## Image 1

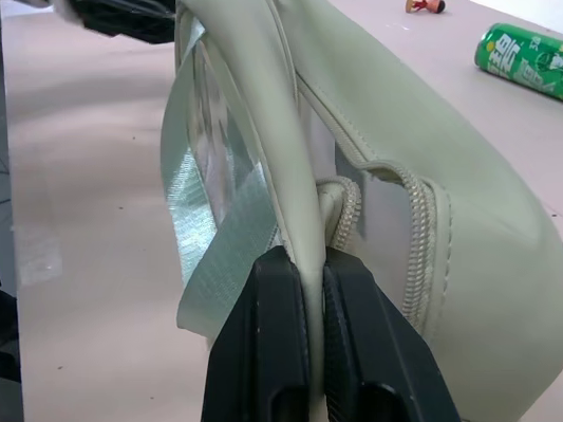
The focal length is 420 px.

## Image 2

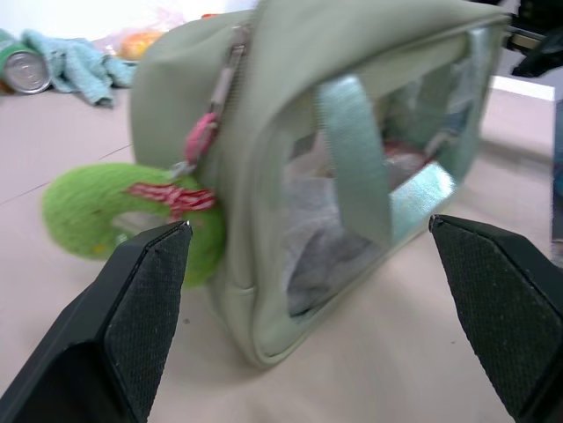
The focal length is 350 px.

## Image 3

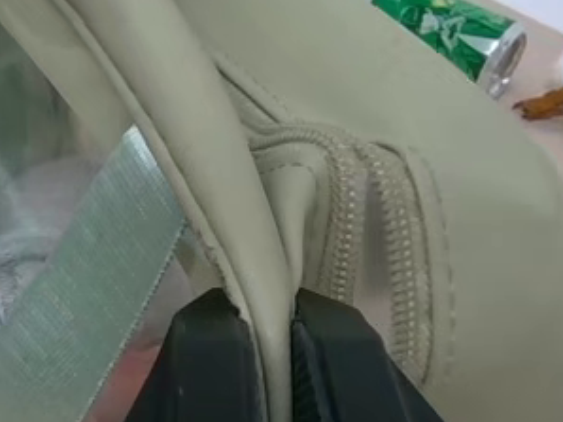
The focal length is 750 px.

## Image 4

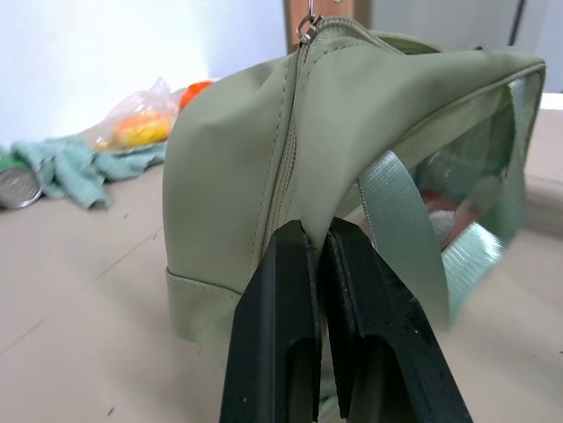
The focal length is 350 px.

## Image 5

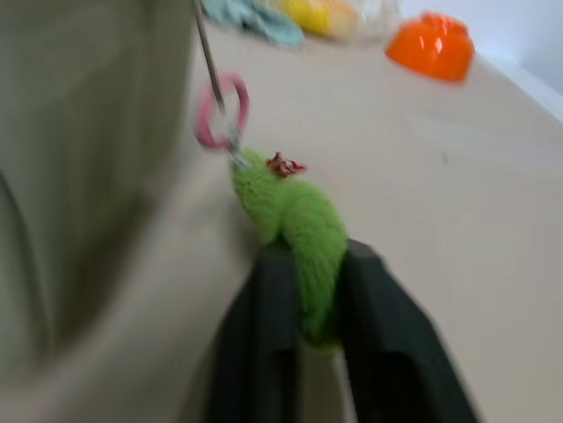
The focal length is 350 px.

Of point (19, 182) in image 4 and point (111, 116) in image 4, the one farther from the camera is point (111, 116) in image 4.
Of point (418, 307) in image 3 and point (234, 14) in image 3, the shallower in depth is point (418, 307) in image 3.
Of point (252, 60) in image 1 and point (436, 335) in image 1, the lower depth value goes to point (436, 335) in image 1.
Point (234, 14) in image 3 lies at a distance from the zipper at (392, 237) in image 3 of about 0.052 m.
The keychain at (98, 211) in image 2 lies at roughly 0.130 m from the camera.
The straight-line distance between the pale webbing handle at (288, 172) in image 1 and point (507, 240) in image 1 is 0.052 m.
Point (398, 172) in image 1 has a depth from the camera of 0.101 m.
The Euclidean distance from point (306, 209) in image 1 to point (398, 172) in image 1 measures 0.028 m.
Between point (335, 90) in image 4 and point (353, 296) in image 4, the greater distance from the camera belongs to point (335, 90) in image 4.
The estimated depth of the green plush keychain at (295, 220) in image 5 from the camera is 0.090 m.
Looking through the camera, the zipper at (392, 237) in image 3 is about 0.107 m away.
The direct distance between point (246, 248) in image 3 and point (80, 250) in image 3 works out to 0.024 m.
